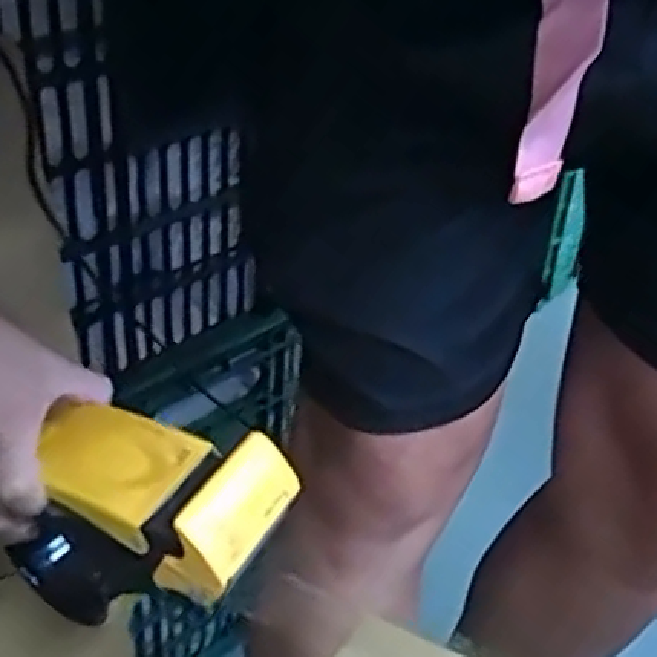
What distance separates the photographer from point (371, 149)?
0.507 m

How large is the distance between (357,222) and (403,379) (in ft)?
0.290

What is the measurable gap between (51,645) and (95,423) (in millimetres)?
230

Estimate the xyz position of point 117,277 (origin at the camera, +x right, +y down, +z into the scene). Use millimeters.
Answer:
(-155, -37, 682)

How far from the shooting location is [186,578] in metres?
0.434

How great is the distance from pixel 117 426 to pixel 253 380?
1.184ft

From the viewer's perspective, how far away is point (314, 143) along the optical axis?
1.701 ft

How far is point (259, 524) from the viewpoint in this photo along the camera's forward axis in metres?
0.448

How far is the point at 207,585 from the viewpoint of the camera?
429 mm

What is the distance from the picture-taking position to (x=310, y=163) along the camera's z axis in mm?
520

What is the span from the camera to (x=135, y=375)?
74.1 cm

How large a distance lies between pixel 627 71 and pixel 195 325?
41.6 centimetres

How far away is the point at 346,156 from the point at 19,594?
364 mm

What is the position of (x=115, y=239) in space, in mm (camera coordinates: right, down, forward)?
(-153, -64, 666)

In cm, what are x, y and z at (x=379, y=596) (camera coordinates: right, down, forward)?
(3.0, 16.4, 57.5)

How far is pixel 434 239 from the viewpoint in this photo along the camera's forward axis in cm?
49.7

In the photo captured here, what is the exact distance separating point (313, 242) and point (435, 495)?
165 mm

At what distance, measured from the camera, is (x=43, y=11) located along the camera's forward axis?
55.7 cm
